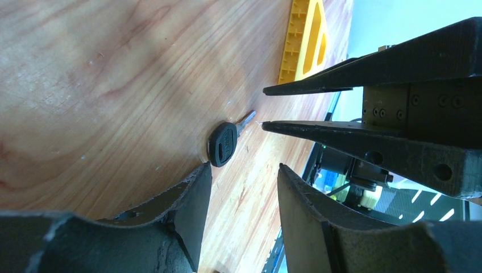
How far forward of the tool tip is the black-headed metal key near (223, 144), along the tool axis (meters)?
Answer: 0.014 m
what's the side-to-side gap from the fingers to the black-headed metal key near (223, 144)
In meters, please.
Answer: left: 0.013 m
